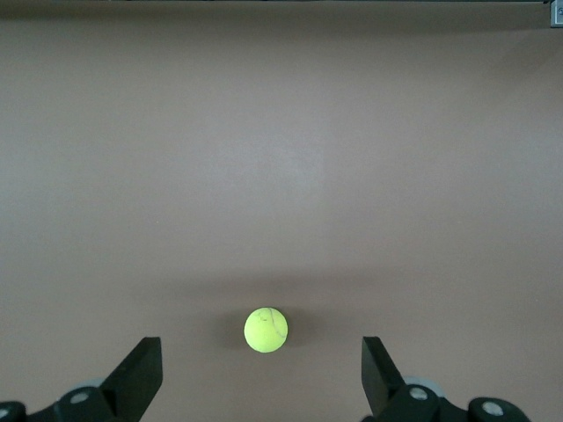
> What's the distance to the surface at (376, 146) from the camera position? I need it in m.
Maybe 0.546 m.
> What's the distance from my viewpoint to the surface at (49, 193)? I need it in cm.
53.8 cm or so.
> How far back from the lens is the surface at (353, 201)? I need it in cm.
Approximately 55.0 cm.
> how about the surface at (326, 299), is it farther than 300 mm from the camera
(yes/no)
yes
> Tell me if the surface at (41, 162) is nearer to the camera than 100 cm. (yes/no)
yes
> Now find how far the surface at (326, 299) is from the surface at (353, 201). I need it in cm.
It's about 16.4 cm.
